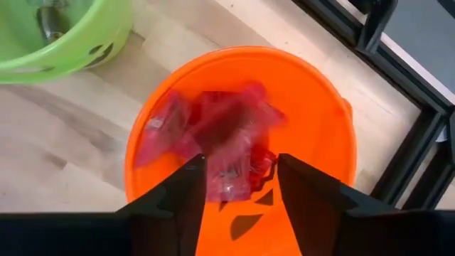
Query: In the wrist-mounted camera's picture, how far above or below the tool's aim does the green bucket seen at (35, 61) appear? A rough figure will do.
Result: up 2 inches
Query: Gripper needs to go left or right to reach the green bucket?
Result: left
Query: Please estimate how far the green bucket lies ahead of the gripper tips along its pointing axis. A rough figure will do.
Result: ~1 inch
